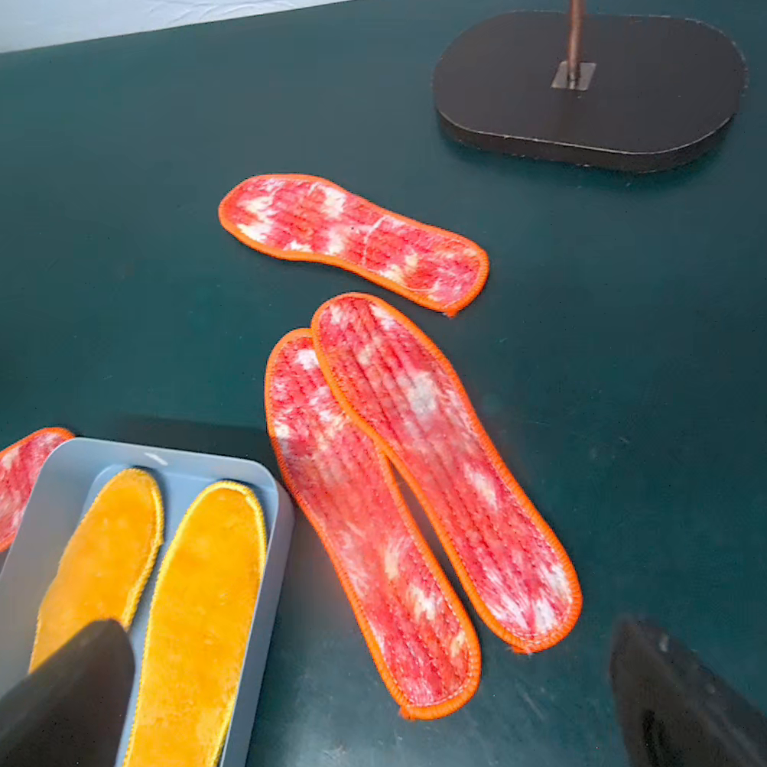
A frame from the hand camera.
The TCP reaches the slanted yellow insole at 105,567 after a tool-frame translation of 173 mm left, 183 mm down and 190 mm forward.
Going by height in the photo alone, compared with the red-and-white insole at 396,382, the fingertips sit lower.
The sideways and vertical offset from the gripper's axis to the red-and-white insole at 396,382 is 24 mm right and 79 mm down.
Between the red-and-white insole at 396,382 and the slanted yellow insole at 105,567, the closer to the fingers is the red-and-white insole.
